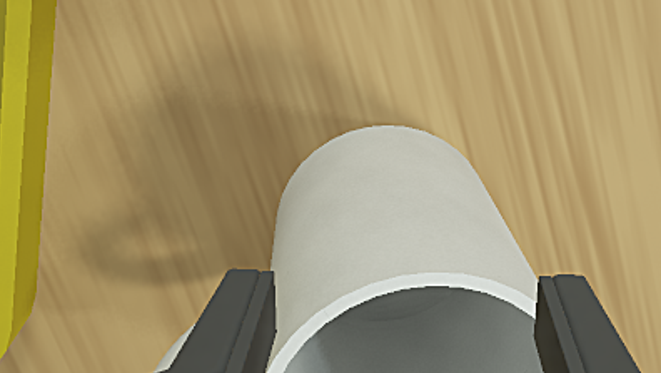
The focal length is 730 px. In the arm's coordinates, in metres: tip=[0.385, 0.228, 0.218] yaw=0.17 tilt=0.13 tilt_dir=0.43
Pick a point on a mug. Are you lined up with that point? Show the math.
Mug: pixel (401, 358)
Going straight down, the gripper lands at: (357, 80)
Error right in the image ≈ 0.013 m
Error up in the image ≈ -0.084 m
Image right, in the arm's axes = (cos(yaw), sin(yaw)) = (cos(0.17), sin(0.17)) = (0.986, 0.169)
Image up, in the arm's axes = (-sin(yaw), cos(yaw)) = (-0.169, 0.986)
Move = error right × image right + error up × image up = 0.013 × (0.986, 0.169) + (-0.084) × (-0.169, 0.986) = (0.027, -0.081) m
New position = tip + move = (0.385, 0.228) + (0.027, -0.081) = (0.412, 0.147) m
Length of the move = √(0.027² + (-0.081)²) = 0.085 m
Lined up (within 0.02 m)? 0.085 ≥ 0.02, so no
